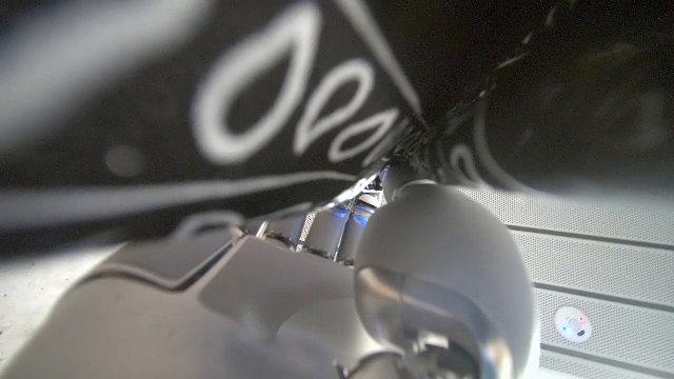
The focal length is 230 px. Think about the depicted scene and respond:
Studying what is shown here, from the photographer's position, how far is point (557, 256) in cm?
91.1

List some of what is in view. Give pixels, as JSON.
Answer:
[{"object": "cloth", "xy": [296, 96]}]

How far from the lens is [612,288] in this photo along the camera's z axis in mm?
873

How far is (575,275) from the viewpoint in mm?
897

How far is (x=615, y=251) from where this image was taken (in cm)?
89.8

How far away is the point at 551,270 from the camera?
0.907 meters
